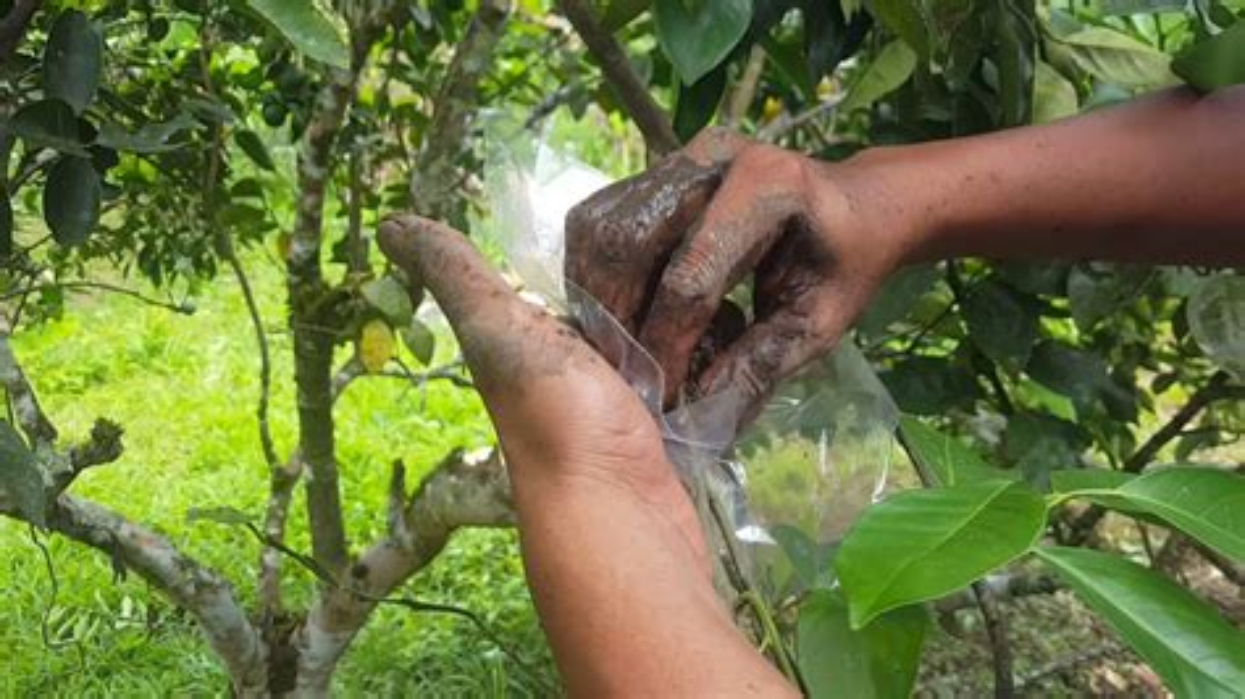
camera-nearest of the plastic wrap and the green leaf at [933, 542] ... the green leaf
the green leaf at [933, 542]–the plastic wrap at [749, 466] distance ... 13.1in
